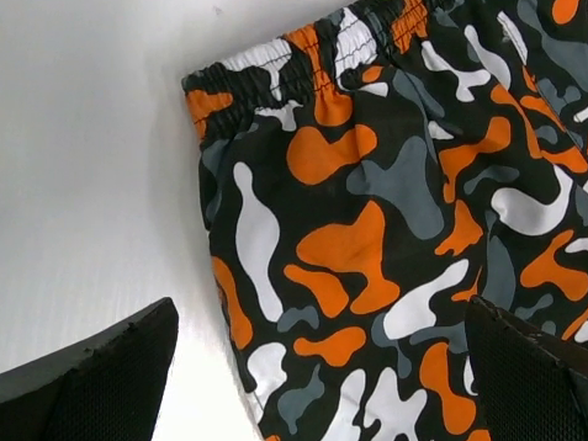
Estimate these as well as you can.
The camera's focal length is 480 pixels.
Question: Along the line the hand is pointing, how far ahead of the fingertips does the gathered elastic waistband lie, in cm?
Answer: 9.3 centimetres

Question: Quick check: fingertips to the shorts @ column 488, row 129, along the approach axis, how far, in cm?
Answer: 10.7 centimetres

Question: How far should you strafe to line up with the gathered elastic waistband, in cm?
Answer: Left by 1.6 centimetres

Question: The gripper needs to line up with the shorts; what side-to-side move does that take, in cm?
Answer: Right by 8.0 centimetres

